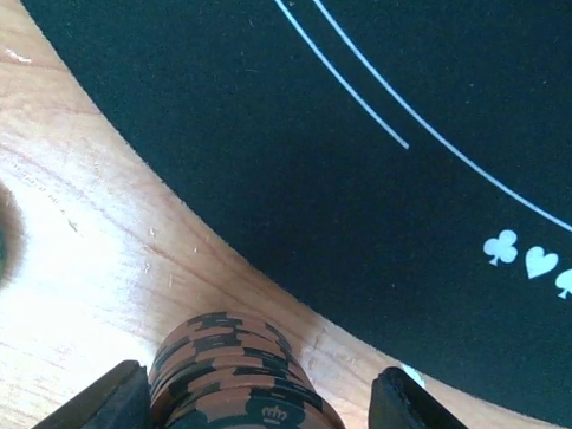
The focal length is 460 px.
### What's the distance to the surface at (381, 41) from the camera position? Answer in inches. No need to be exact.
4 inches.

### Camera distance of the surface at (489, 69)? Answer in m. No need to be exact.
The depth is 0.11 metres.

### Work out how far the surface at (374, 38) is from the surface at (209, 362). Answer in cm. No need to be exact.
approx 8 centimetres

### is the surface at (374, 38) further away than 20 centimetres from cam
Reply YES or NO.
NO

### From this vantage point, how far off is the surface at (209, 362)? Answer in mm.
Looks like 94 millimetres.

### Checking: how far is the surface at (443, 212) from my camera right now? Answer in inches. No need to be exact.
Depth: 5 inches.

